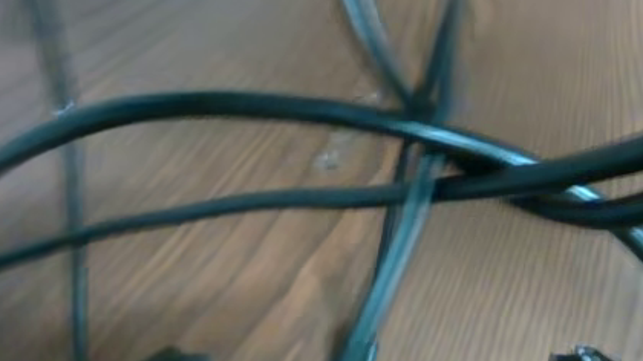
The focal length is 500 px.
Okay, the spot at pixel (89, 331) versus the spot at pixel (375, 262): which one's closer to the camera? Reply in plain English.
That would be the spot at pixel (89, 331).
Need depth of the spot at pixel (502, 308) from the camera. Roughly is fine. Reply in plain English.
It's roughly 10 in from the lens.
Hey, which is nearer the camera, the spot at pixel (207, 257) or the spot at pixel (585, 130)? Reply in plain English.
The spot at pixel (207, 257), I think.
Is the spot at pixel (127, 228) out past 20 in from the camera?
No
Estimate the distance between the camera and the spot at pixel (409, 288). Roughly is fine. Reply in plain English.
About 11 in.
